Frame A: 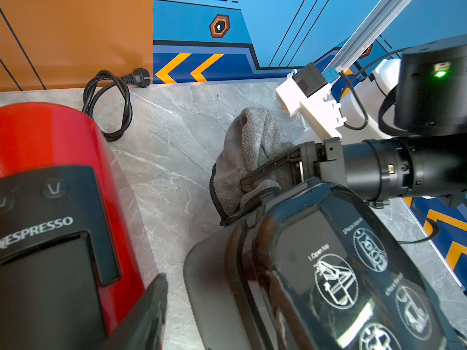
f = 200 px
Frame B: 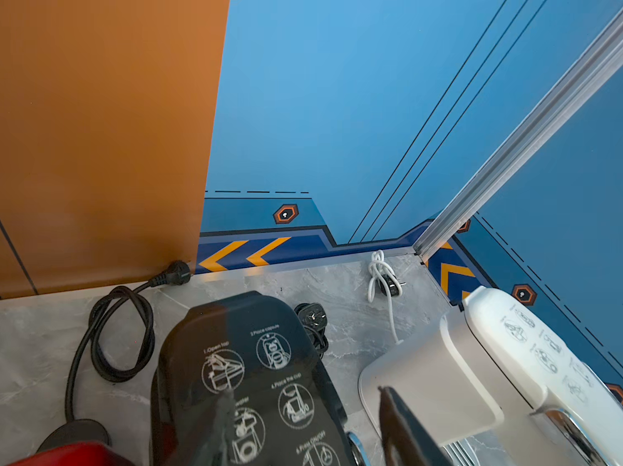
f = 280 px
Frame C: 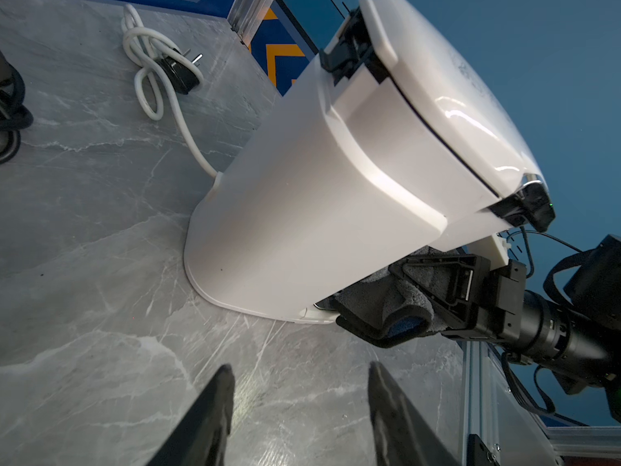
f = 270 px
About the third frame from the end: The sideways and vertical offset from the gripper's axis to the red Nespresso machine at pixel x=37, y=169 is 0.11 m to the left and 0.04 m up.
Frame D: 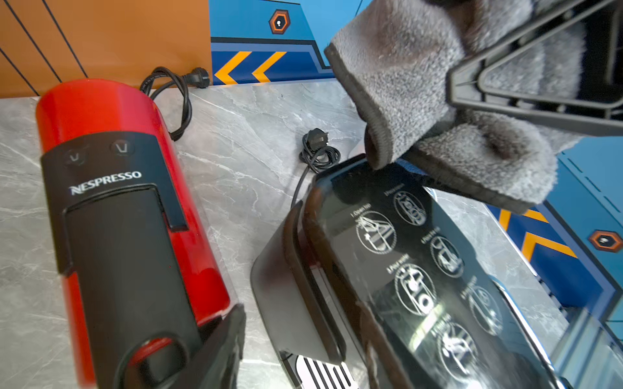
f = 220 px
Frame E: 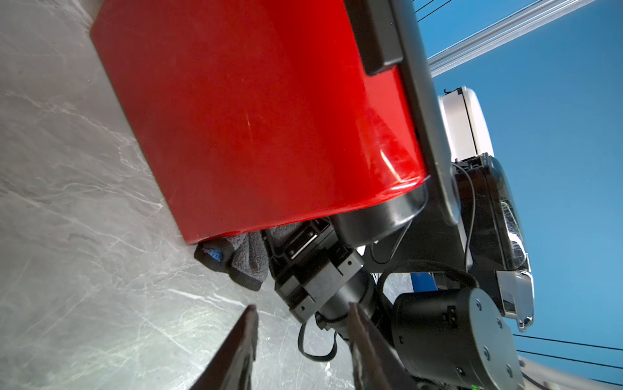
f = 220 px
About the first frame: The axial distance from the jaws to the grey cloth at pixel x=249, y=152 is 0.15 m.
